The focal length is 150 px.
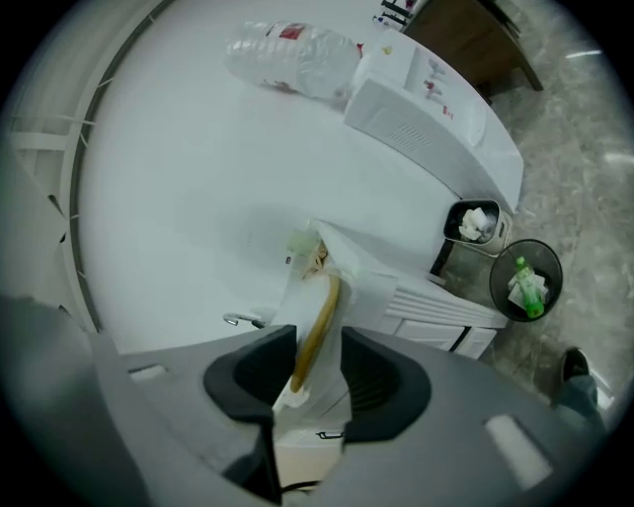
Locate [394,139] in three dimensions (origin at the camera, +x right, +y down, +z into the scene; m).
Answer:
(0.285, -0.423, 0.447)

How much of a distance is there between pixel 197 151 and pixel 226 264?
0.492 meters

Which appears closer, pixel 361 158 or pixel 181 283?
pixel 361 158

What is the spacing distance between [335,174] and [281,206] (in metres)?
0.242

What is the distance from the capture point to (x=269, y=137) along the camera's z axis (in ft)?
1.554

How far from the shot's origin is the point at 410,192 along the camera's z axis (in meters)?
0.574

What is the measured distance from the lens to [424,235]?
2.091 ft

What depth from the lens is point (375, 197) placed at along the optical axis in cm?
57.2

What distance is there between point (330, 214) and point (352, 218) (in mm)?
92

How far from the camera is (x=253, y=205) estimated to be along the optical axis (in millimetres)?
549

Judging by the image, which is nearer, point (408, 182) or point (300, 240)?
point (300, 240)

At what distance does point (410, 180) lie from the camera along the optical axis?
21.96 inches

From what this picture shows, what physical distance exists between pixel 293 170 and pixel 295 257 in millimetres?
322

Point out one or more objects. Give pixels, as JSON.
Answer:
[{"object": "square bin", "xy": [475, 224]}, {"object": "round bin", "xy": [526, 281]}]

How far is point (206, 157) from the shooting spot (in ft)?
1.534

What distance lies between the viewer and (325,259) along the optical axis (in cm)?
32.8

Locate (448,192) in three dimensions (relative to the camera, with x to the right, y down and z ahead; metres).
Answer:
(0.645, -0.297, 0.582)

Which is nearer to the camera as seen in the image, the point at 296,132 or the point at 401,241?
the point at 296,132
